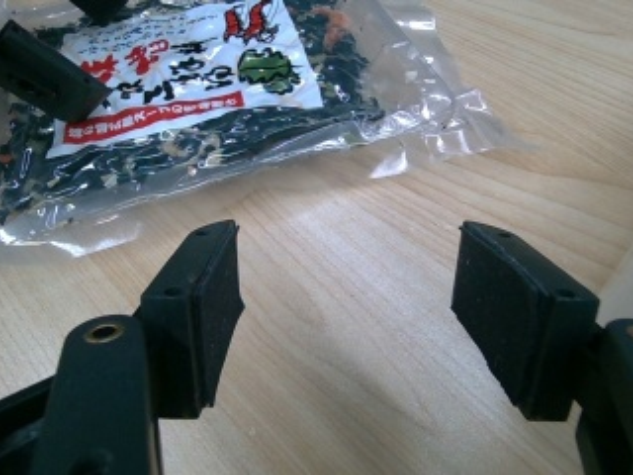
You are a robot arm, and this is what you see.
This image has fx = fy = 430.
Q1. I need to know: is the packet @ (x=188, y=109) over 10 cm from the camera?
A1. yes

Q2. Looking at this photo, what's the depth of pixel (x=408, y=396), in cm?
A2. 13.5 cm

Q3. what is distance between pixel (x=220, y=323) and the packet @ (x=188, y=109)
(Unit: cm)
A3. 12.6 cm

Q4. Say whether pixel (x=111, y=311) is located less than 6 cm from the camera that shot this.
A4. no

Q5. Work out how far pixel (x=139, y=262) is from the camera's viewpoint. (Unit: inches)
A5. 6.5 in

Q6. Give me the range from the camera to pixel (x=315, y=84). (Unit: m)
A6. 0.190 m

